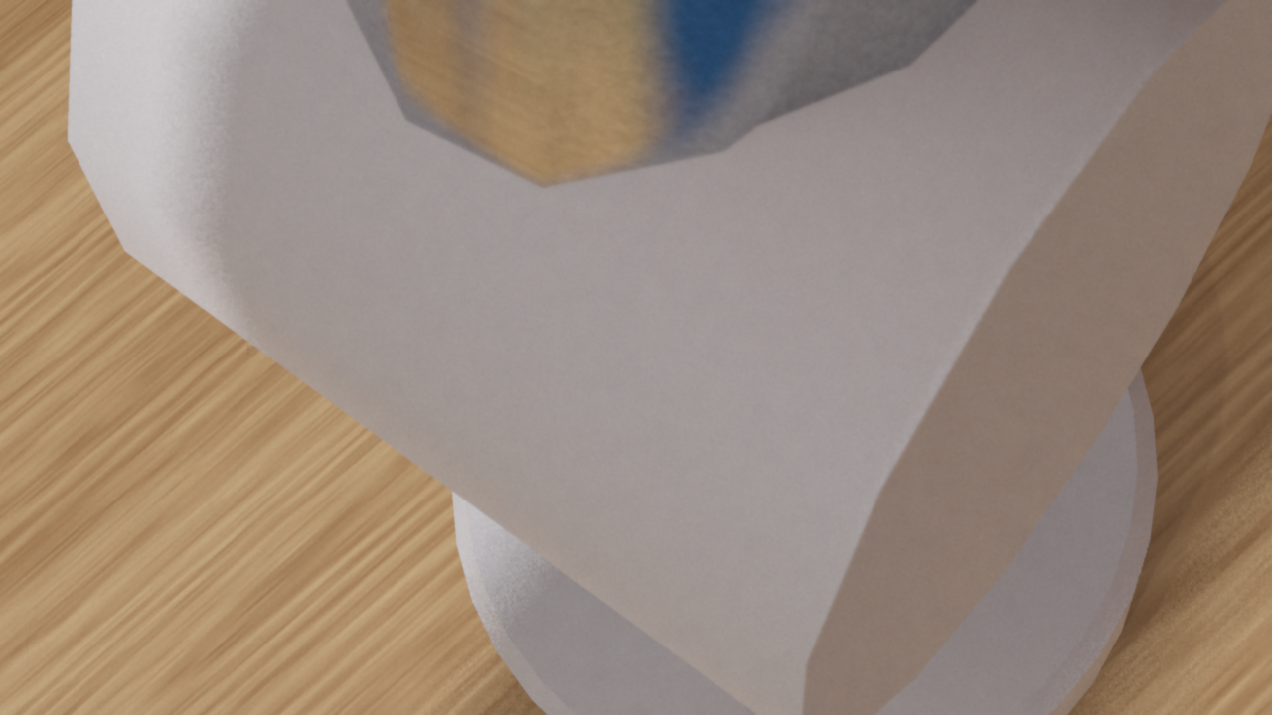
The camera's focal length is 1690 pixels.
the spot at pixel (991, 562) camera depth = 24 centimeters.
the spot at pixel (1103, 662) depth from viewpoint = 34 centimeters.
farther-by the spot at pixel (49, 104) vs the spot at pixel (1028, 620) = 14 centimeters.
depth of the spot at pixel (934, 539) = 19 centimeters.
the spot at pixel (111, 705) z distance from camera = 38 centimeters.
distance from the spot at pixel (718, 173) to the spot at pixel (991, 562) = 9 centimeters.
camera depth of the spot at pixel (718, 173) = 17 centimeters.
